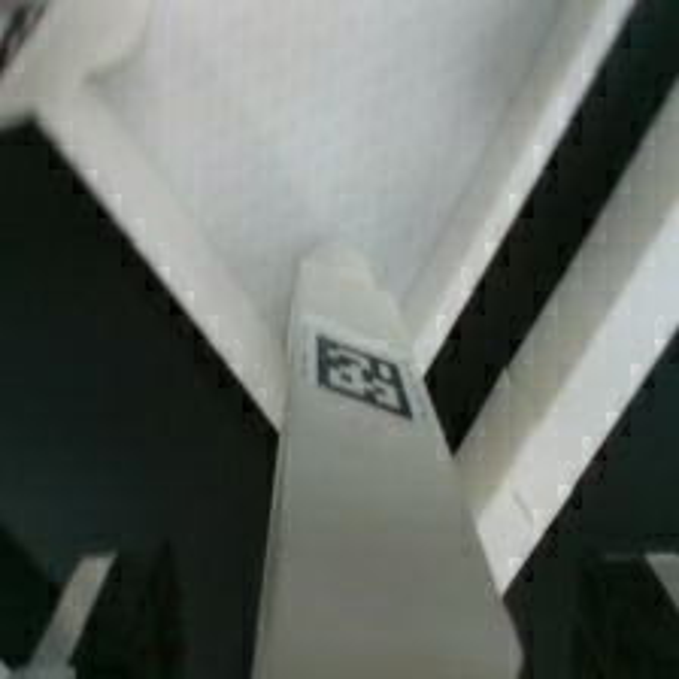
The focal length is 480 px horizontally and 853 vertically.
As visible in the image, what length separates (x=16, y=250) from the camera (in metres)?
0.18

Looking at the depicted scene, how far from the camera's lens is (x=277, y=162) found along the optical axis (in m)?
0.17

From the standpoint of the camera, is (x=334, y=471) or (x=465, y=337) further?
(x=465, y=337)

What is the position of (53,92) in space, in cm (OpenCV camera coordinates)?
(-7.9, -3.7, 13.0)

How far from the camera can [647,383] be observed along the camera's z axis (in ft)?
0.66

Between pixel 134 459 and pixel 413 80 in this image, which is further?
pixel 134 459

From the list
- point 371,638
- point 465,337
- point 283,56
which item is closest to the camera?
point 371,638

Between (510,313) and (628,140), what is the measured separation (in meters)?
0.06

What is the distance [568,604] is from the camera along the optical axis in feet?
0.72

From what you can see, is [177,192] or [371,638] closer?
[371,638]

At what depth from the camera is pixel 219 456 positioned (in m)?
0.20

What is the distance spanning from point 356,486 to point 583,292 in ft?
0.44

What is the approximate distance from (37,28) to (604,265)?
17.6cm

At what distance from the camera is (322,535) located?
6.8 cm

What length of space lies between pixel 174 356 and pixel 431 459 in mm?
127

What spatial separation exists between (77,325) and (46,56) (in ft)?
0.27

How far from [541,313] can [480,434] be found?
36 mm

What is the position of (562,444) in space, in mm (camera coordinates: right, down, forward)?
(78, 22, 171)

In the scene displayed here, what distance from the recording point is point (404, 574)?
0.223 ft

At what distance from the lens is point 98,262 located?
179 mm

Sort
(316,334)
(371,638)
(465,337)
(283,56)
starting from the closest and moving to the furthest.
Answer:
(371,638)
(316,334)
(283,56)
(465,337)

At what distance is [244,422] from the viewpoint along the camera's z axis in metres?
0.19

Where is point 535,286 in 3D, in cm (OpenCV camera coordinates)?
(7.5, -1.1, 19.0)
